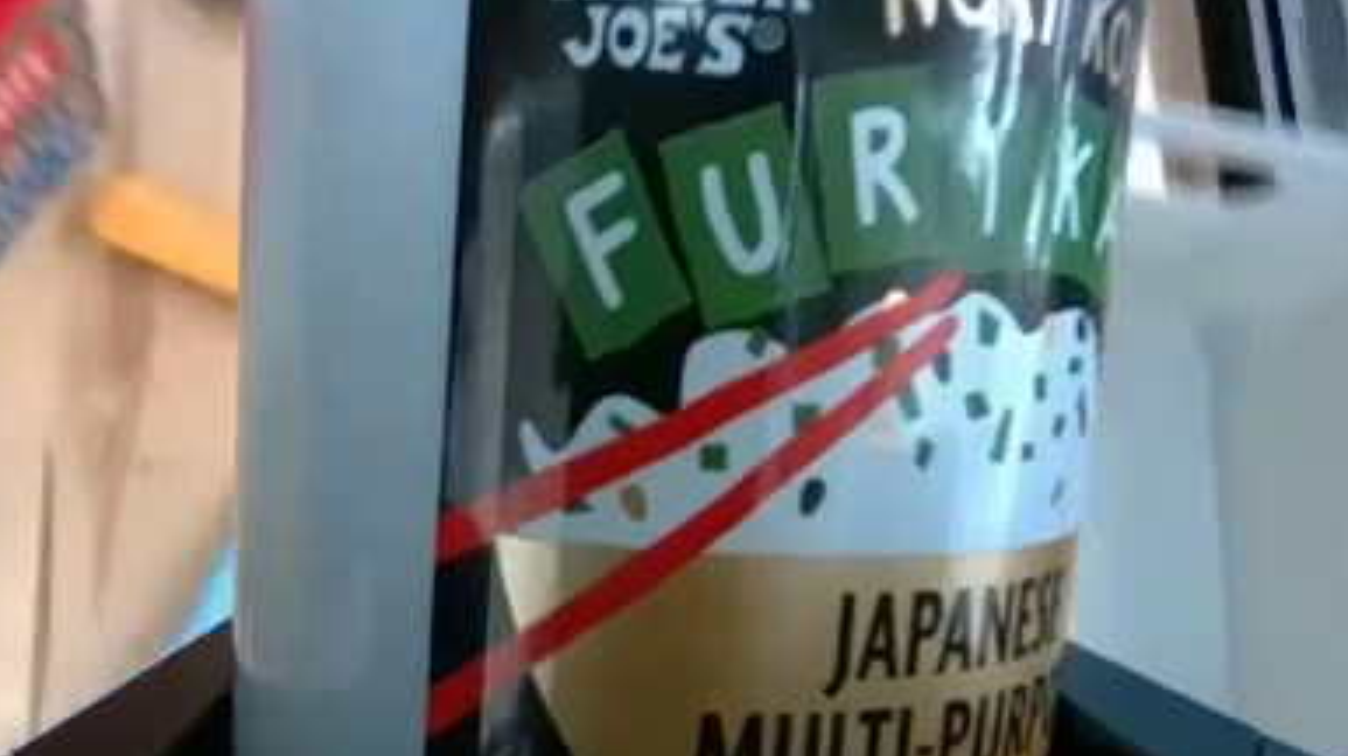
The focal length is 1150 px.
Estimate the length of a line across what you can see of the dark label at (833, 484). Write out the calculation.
True span ≈ 3.9 cm
Opposite edges: (446, 459), (1078, 500)
Span in the image = √((1078 − 446)² + (500 − 459)²) = 633 px
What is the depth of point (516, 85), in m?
0.061
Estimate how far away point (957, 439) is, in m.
0.064
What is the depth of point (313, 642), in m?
0.070
